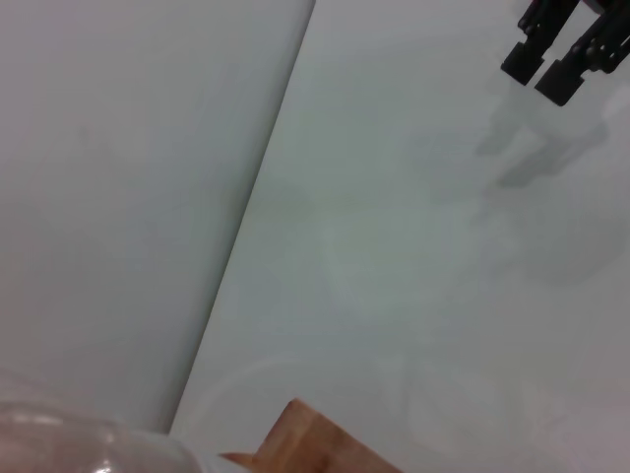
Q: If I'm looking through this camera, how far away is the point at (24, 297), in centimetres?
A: The depth is 34.7 centimetres.
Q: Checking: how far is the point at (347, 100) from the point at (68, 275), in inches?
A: Approximately 11.0 inches.
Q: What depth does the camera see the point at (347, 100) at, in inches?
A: Estimated at 20.8 inches.
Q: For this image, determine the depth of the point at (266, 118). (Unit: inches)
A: I'd say 21.9 inches.
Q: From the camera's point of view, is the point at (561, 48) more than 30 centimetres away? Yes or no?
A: yes
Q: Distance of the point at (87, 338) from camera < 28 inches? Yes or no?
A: yes
